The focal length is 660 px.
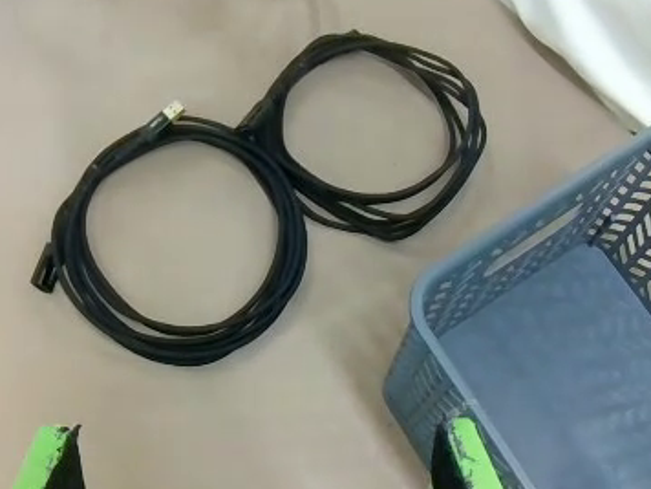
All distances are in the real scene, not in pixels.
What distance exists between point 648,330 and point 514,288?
110 mm

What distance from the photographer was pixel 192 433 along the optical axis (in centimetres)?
37.5

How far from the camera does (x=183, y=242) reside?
0.429 meters

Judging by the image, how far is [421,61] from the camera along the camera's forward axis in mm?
510

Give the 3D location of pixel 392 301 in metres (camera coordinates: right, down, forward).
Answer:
(0.044, 0.037, 0.428)

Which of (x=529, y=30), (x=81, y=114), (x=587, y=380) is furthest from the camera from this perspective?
(x=529, y=30)

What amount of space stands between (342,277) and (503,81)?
0.758ft

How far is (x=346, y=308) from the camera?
42.2 cm

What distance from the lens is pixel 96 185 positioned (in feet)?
1.418

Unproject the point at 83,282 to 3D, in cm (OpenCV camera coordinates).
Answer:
(-15.2, 2.4, 39.6)

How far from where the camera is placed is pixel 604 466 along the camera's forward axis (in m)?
0.390

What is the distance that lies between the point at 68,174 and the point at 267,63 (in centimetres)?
17.9

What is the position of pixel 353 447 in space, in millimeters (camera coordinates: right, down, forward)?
(19, 121, 383)

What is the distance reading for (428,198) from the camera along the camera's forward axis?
1.532 ft

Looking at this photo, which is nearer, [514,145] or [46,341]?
[46,341]

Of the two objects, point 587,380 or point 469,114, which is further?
point 469,114

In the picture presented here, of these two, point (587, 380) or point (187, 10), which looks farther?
point (187, 10)

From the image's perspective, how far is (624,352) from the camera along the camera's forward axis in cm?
42.8

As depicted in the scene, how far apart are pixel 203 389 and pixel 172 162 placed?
165 mm

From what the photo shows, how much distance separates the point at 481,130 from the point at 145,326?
274 millimetres

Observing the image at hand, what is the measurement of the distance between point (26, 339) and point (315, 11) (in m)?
0.353

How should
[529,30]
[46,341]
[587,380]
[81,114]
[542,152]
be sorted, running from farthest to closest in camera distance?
[529,30]
[542,152]
[81,114]
[587,380]
[46,341]

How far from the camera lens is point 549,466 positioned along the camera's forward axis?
38.7 centimetres
